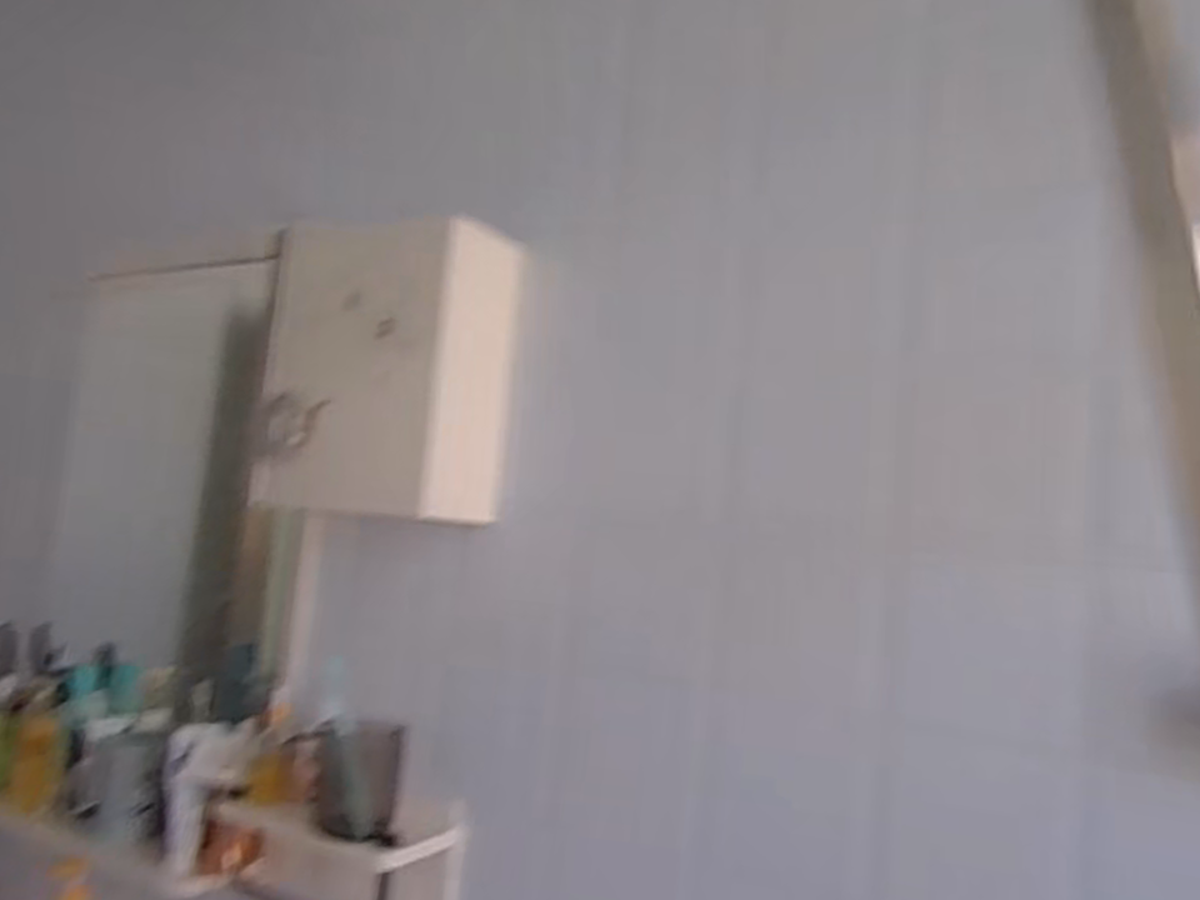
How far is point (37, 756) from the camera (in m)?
1.163
